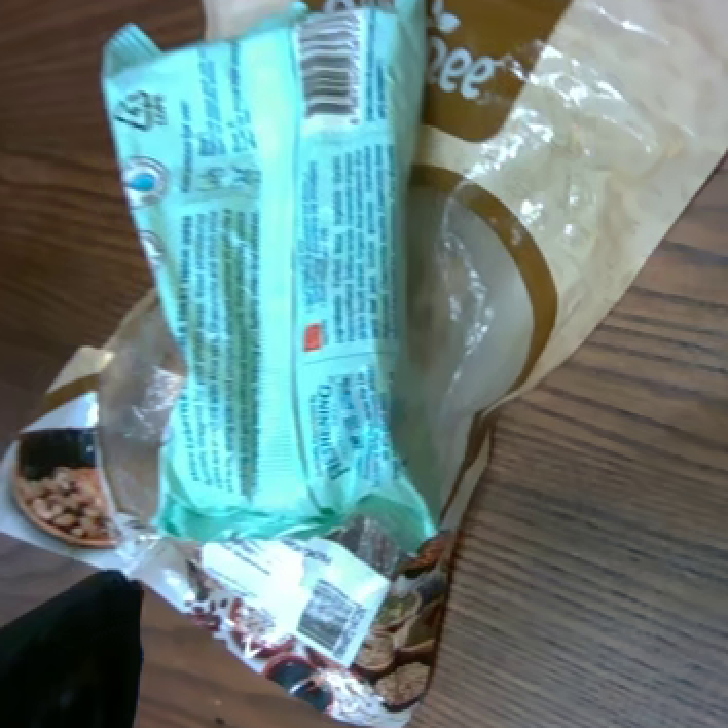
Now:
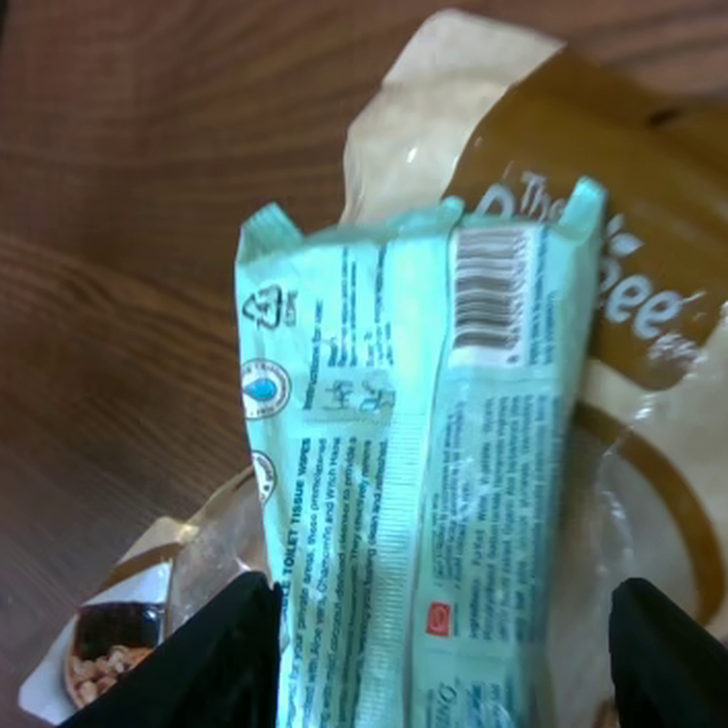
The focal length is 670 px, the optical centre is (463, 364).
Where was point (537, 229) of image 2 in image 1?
[366, 11]
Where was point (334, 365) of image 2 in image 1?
[205, 154]
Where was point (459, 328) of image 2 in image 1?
[307, 101]
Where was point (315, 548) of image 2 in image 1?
[204, 299]
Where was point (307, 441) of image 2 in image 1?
[187, 217]
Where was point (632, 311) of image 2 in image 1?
[459, 80]
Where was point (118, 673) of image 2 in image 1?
[65, 490]
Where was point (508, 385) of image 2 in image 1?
[351, 142]
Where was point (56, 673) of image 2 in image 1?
[6, 491]
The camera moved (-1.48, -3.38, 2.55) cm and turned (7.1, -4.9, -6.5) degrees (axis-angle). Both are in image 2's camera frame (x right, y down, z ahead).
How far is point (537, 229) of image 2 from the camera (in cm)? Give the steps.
In image 1: (366, 11)
Lens distortion: small
Without the rotation = (366, 11) rotated by (-7.1, 4.9, 6.5) degrees = (461, 108)
Parallax in y = 108 - 229 = -121 px
Pixels from centre = 108 - 364 = -256 px
Depth = (focal length × move down - pixels from centre × move ahead) / parallax = (670 × (-3.38) - (-256) × 2.55) / (-121) = (-2264.6 - (-652.8)) / (-121) = -1611.8 / (-121) = 13.3 cm
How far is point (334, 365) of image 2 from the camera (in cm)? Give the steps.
In image 1: (205, 154)
Lens distortion: small
Without the rotation = (205, 154) rotated by (-7.1, 4.9, 6.5) degrees = (295, 224)
Parallax in y = 224 - 365 = -141 px
Pixels from centre = 224 - 364 = -140 px
Depth = (focal length × move down - pixels from centre × move ahead) / parallax = (670 × (-3.38) - (-140) × 2.55) / (-141) = (-2264.6 - (-357)) / (-141) = -1907.6 / (-141) = 13.5 cm
